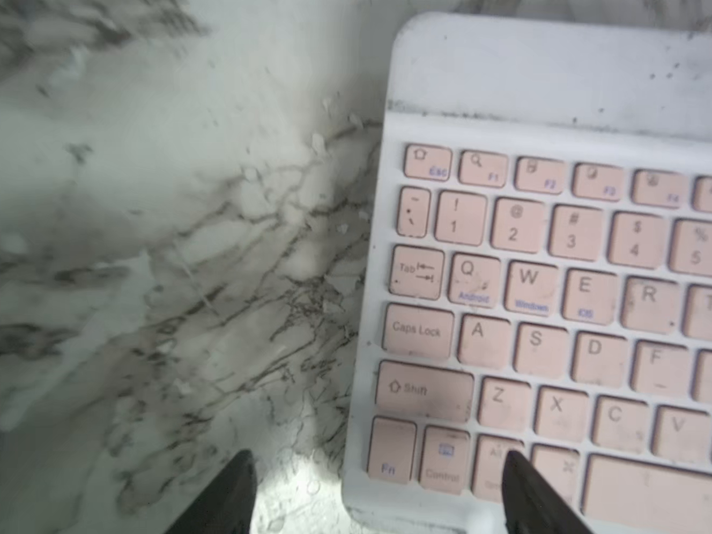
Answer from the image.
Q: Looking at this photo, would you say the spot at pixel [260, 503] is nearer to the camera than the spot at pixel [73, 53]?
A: no
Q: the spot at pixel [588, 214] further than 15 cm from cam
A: no
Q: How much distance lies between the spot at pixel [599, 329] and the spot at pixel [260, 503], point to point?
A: 11.1 cm
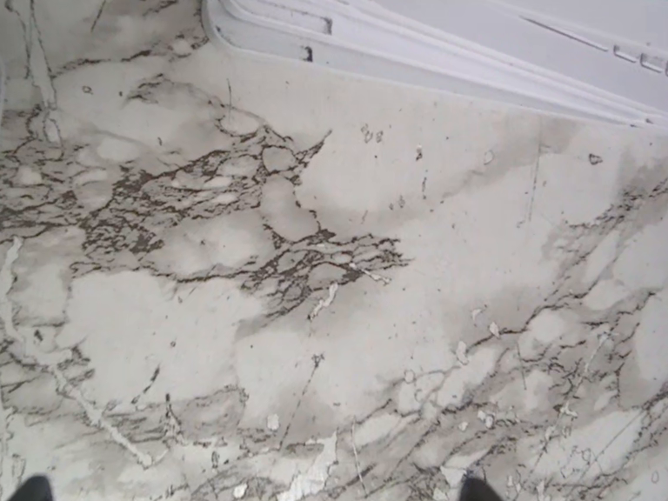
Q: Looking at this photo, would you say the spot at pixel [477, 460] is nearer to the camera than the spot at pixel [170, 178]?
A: no
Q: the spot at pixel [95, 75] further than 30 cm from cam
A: no
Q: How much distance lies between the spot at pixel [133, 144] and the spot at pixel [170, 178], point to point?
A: 1.5 cm
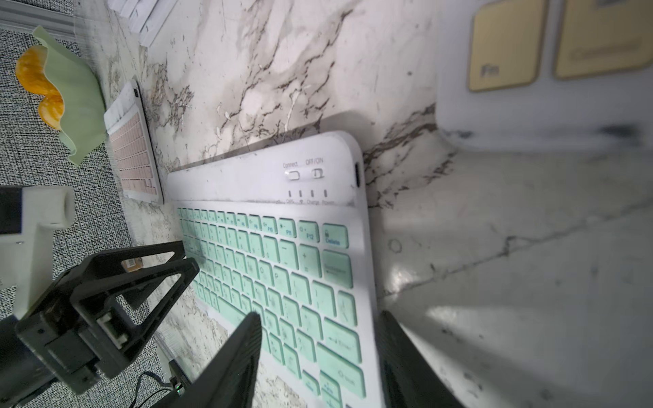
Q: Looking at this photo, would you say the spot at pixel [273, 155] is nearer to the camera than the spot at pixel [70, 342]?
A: yes
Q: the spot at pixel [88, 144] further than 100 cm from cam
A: no
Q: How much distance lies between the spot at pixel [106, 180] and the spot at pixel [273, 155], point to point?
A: 73.3 cm
